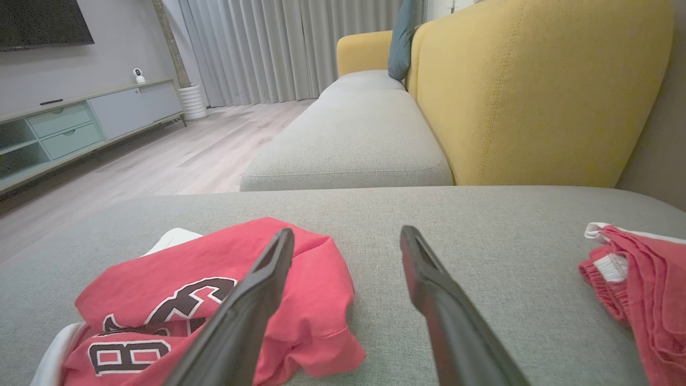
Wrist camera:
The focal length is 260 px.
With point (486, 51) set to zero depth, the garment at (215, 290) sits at -256 millimeters.
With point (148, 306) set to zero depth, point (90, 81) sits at 2016 millimeters.
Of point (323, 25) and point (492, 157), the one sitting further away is point (323, 25).
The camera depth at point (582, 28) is 396 millimeters.
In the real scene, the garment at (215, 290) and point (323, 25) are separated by 3857 millimeters, point to point.
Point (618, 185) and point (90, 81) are 3485 millimeters apart.
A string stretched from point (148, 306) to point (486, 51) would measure 639 millimeters.
